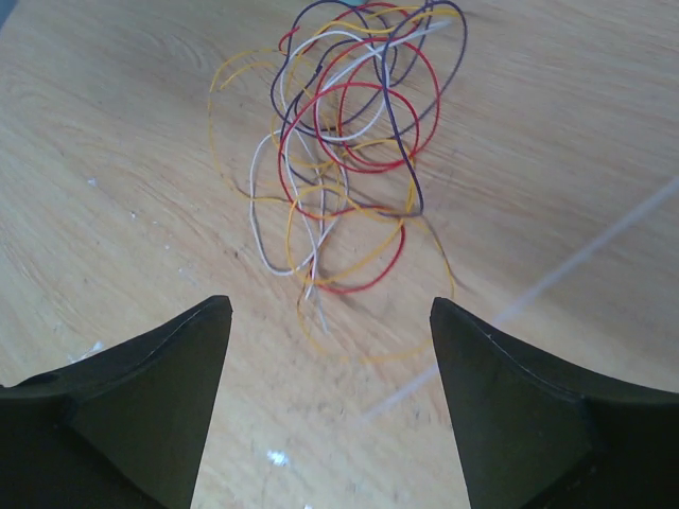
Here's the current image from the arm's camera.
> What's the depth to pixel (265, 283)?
It's 29.4 centimetres away.
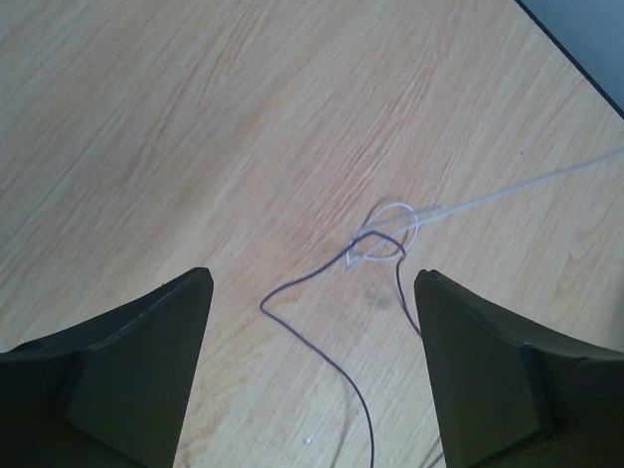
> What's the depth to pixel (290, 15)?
It's 26.8 centimetres away.
